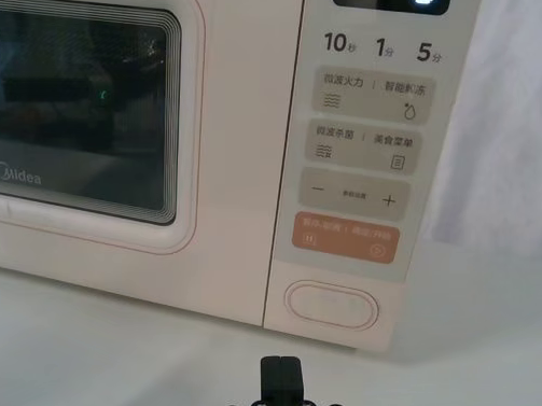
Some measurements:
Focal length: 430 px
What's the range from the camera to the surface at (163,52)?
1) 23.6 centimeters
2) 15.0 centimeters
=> 1
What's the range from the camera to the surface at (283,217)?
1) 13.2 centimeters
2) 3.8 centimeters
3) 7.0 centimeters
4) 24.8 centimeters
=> 4
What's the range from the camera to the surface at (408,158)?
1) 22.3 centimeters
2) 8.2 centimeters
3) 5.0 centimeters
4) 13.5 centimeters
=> 1
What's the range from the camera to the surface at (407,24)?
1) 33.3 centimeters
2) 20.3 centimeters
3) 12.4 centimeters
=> 2
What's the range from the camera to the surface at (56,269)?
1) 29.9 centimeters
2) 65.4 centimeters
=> 1
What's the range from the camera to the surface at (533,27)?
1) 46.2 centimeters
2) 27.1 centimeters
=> 1
